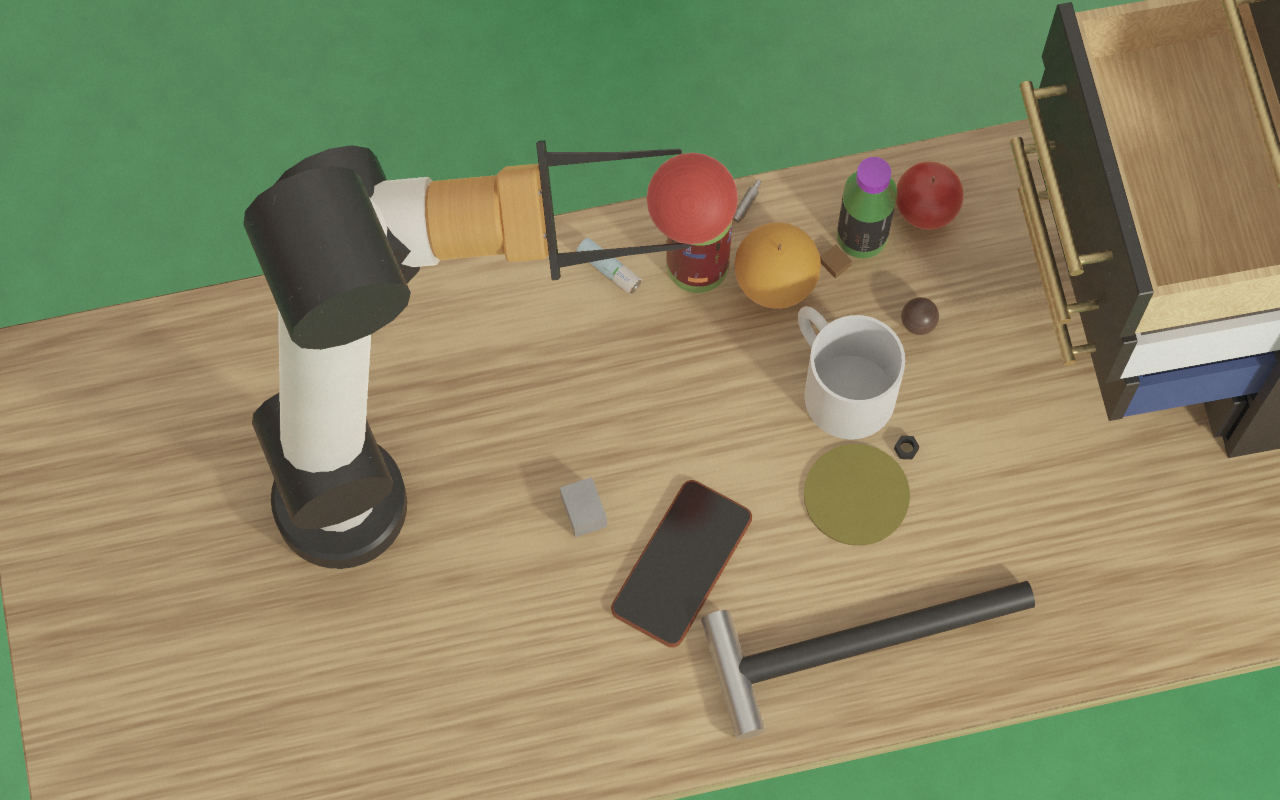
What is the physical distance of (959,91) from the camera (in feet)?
10.869

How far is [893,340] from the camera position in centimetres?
227.9

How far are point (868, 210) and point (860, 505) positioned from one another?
0.264m

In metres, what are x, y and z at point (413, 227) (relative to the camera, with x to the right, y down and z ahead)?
(-0.176, -0.134, 2.010)

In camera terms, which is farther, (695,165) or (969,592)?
(969,592)

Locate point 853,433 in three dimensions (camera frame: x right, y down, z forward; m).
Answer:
(0.192, 0.030, 2.324)

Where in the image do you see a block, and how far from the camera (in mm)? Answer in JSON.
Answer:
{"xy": [835, 261], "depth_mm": 2388}

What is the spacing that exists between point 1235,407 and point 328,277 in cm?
87.2

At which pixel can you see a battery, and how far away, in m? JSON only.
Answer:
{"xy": [613, 269], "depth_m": 2.378}

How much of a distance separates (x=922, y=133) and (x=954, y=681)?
119.0 cm

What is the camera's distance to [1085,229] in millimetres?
2096

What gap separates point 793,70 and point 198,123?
30.10 inches

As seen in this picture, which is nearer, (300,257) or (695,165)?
(300,257)

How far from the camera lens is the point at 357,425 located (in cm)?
207.7

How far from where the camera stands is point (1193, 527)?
2.308 metres

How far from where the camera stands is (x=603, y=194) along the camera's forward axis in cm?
326.4

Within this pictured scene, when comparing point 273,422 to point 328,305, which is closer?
point 328,305

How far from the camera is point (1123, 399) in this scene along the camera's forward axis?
2.172 meters

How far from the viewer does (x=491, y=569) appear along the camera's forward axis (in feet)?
7.535
